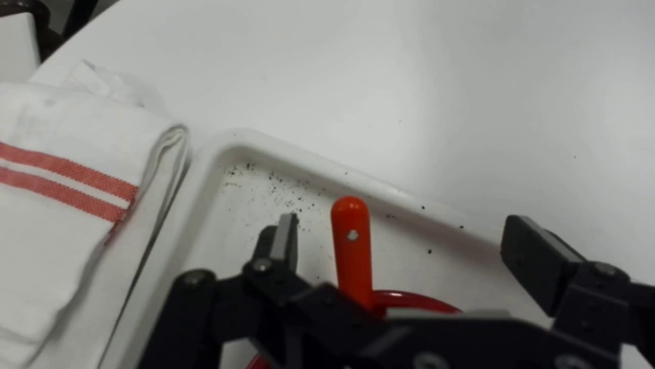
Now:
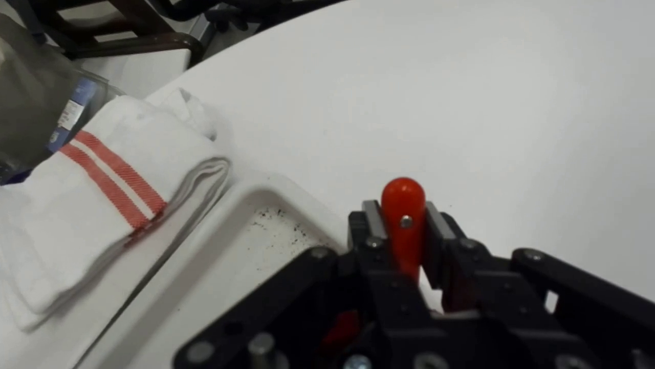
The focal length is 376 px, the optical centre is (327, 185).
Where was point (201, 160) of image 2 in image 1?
[160, 134]
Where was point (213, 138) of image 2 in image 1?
[142, 109]
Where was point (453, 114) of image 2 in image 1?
[381, 36]
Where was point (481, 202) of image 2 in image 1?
[426, 110]
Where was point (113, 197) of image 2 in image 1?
[66, 198]
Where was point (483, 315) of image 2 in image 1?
on the gripper
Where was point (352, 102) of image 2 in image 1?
[282, 41]
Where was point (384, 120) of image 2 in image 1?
[319, 54]
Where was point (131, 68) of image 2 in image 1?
out of view
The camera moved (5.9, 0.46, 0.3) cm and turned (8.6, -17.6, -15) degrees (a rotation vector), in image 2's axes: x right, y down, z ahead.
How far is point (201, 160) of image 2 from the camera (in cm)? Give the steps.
Same point in image 1: (160, 134)
Lens distortion: small
With the camera's turn undone = (160, 134) rotated by (-8.6, 17.6, 15) degrees = (295, 169)
Parallax in x = 295 − 201 = 94 px
Pixels from centre = 295 − 327 = -32 px
Depth = (focal length × move right − pixels from centre × move ahead) / parallax = (376 × 5.9 − (-32) × 0.3) / 94 = (2218.4 − (-9.6)) / 94 = 2228 / 94 = 23.7 cm
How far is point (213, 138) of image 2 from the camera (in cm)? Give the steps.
Same point in image 1: (142, 109)
Lens distortion: small
With the camera's turn undone = (142, 109) rotated by (-8.6, 17.6, 15) degrees = (287, 144)
Parallax in x = 287 − 213 = 74 px
Pixels from centre = 287 − 327 = -40 px
Depth = (focal length × move right − pixels from centre × move ahead) / parallax = (376 × 5.9 − (-40) × 0.3) / 74 = (2218.4 − (-12)) / 74 = 2230.4 / 74 = 30.1 cm
